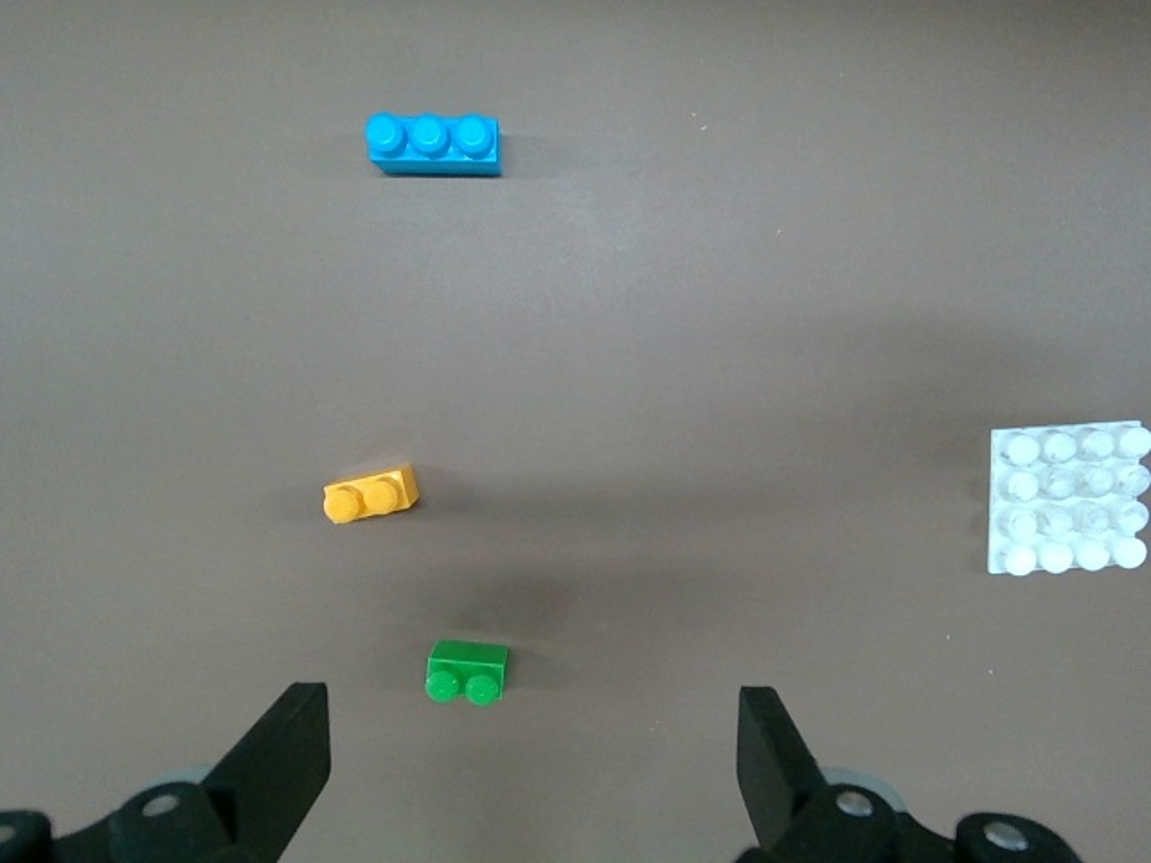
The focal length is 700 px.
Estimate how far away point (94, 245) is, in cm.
54.9
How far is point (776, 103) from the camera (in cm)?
54.5
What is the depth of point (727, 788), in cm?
63.3
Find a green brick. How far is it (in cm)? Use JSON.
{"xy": [470, 669], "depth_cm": 56.5}
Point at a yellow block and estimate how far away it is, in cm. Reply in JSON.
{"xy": [353, 498], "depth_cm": 53.3}
